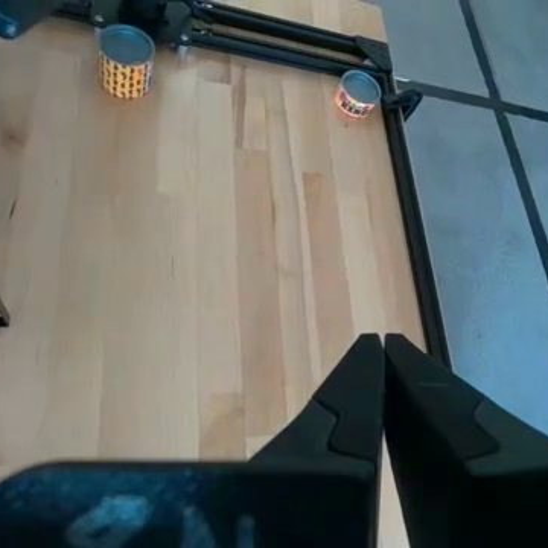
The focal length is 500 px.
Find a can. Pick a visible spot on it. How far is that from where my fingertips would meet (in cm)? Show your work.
Where the fingertips would meet: at (375, 352), depth ≈ 10.9 cm
Can: at (128, 50), depth ≈ 58.7 cm
Forward = object depth − fingertip depth = 58.7 − 10.9 = 47.8 cm
Right of the fingertips ≈ -24.9 cm
Down from the fingertips ≈ -27.9 cm
Total distance = √(forward² + right² + down²) = √(47.8² + (-24.9)² + (-27.9)²) = 60.7 cm
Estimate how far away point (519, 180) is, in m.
2.212
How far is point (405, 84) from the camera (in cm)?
218.2
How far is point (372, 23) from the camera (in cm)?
86.8
